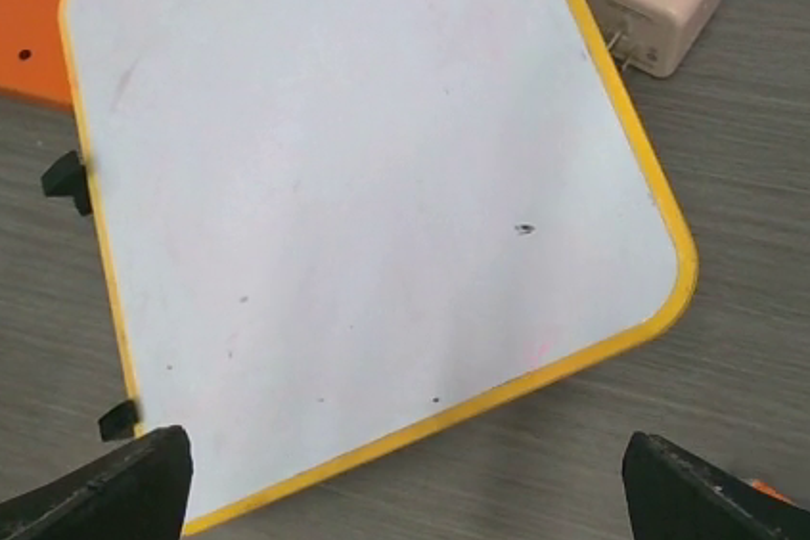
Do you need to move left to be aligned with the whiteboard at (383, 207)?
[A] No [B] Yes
B
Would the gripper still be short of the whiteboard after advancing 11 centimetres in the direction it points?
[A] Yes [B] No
A
